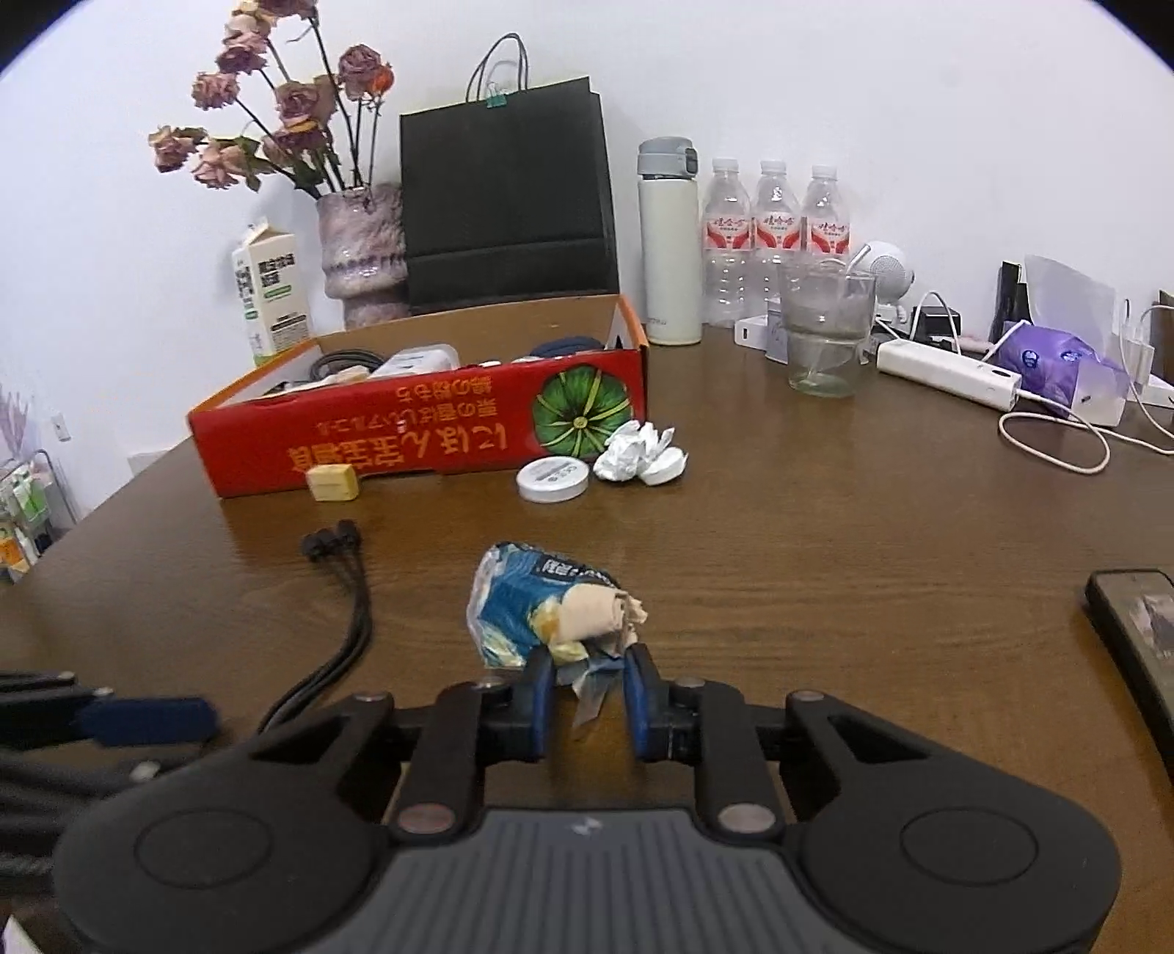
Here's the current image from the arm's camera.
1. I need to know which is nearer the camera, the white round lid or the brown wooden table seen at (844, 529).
brown wooden table
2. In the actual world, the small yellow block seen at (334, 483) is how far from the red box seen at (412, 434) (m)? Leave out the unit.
0.058
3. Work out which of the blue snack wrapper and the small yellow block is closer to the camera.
blue snack wrapper
